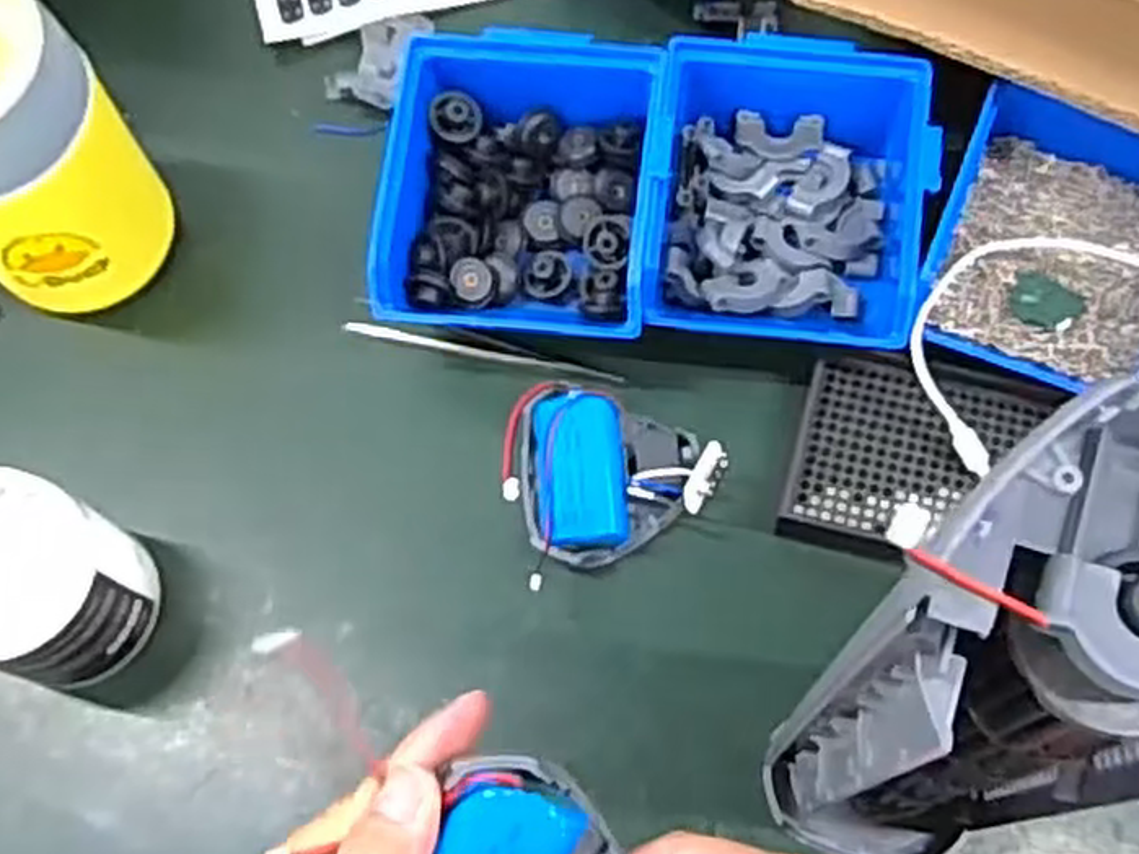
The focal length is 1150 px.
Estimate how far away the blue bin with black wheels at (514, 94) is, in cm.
51.7
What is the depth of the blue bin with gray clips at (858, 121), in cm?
51.0
